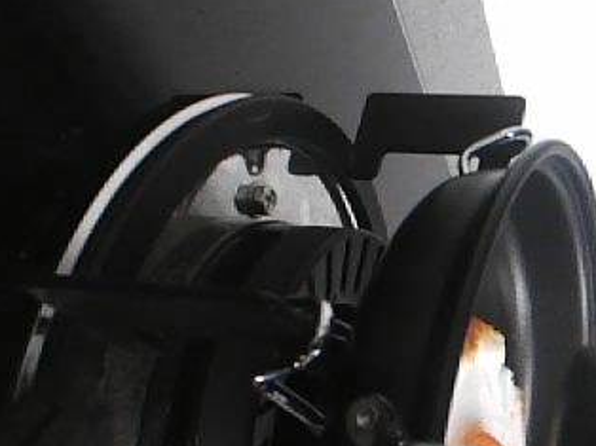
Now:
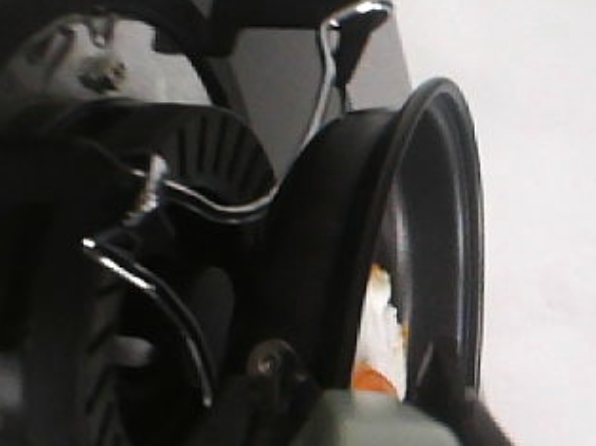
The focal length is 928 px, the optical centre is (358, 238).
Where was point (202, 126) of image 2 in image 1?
[346, 249]
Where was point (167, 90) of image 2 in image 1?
[310, 211]
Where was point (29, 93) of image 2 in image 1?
[190, 220]
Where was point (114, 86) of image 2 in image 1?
[266, 211]
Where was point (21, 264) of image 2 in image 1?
[189, 384]
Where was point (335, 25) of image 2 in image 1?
[475, 151]
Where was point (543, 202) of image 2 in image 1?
out of view
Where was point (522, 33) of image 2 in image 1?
out of view
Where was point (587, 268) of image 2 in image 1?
out of view
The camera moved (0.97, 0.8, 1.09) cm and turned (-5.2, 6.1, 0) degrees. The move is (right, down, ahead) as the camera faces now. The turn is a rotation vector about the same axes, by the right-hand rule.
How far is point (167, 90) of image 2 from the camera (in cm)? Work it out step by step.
Same point in image 1: (310, 211)
Lens distortion: small
With the camera's turn undone = (310, 211) rotated by (5.2, -6.1, 0) degrees = (209, 125)
Disparity in x = 209 − 167 = 42 px
Pixels from centre = 209 − 358 = -149 px
Depth = (focal length × move right − pixels from centre × move ahead) / disparity = (928 × 0.97 − (-149) × 1.09) / 42 = (900.16 − (-162.41)) / 42 = 1062.57 / 42 = 25.3 cm
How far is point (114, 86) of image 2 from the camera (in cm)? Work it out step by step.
Same point in image 1: (266, 211)
Lens distortion: small
With the camera's turn undone = (266, 211) rotated by (5.2, -6.1, 0) degrees = (164, 125)
Disparity in x = 164 − 114 = 50 px
Pixels from centre = 164 − 358 = -194 px
Depth = (focal length × move right − pixels from centre × move ahead) / disparity = (928 × 0.97 − (-194) × 1.09) / 50 = (900.16 − (-211.46)) / 50 = 1111.62 / 50 = 22.2 cm
